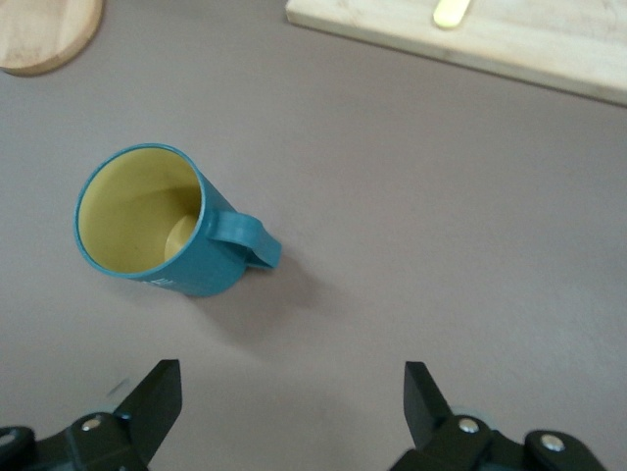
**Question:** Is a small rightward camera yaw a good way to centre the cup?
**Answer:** no

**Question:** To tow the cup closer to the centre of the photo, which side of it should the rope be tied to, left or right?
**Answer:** right

